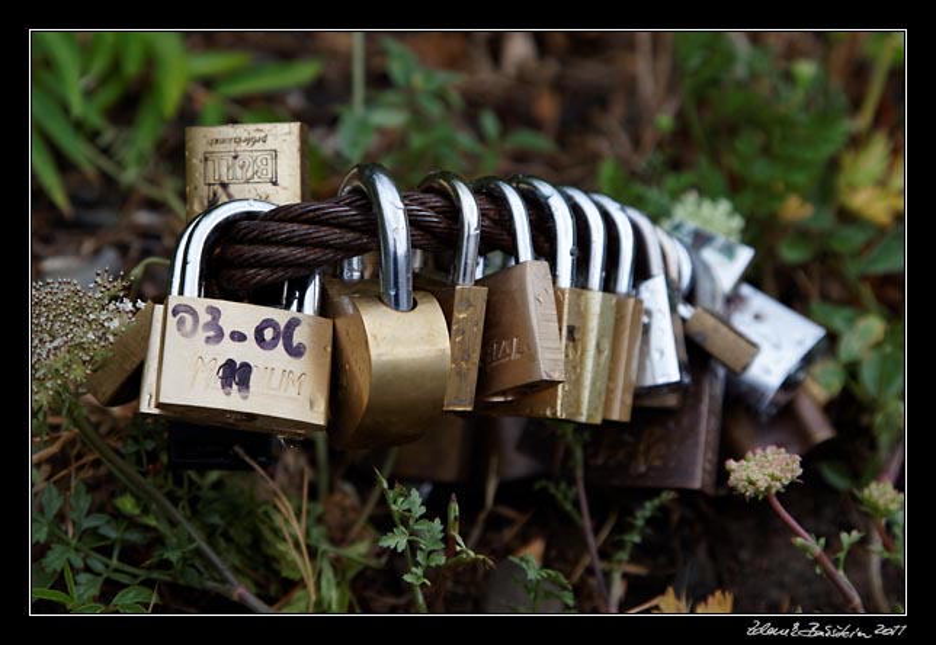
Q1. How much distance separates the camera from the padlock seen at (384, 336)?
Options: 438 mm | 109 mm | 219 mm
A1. 438 mm

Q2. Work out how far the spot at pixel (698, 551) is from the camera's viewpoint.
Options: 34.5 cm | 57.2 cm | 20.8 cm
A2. 57.2 cm

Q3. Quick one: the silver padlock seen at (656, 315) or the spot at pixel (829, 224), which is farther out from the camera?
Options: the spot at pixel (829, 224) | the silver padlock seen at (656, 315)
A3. the spot at pixel (829, 224)

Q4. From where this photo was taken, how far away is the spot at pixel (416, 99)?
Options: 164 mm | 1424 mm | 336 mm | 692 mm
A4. 692 mm

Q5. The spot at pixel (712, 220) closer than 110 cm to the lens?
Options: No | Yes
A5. Yes

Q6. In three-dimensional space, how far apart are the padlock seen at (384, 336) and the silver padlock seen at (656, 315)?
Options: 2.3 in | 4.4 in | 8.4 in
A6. 4.4 in

